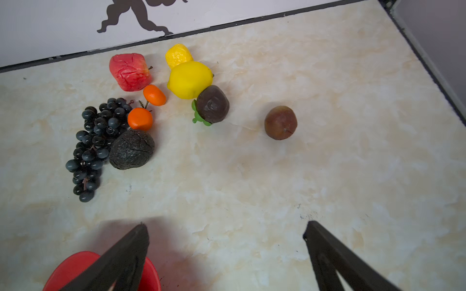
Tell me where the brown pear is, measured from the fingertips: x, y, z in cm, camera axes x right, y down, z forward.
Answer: (8.1, -7.6, 15.2)
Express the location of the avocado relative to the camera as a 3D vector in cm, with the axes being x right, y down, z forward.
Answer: (-15.0, 1.4, 25.8)
